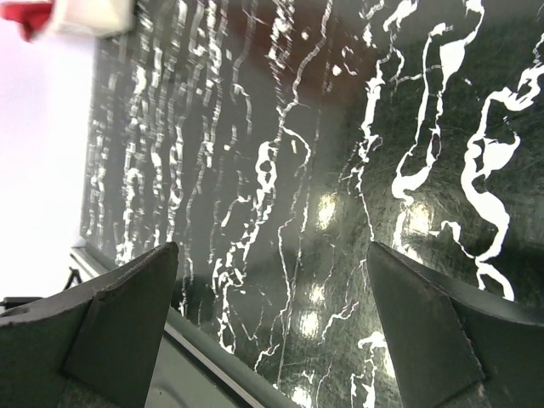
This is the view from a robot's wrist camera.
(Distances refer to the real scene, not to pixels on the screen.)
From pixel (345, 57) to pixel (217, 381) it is 32 cm.
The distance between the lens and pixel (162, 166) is 43 cm.
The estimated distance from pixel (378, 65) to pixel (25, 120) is 68 cm.
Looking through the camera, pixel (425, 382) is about 9 cm away.
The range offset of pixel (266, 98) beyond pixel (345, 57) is 6 cm.
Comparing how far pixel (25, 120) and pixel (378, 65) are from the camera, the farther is pixel (25, 120).
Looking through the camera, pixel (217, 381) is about 33 cm away.
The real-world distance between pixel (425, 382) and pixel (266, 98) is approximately 25 cm.
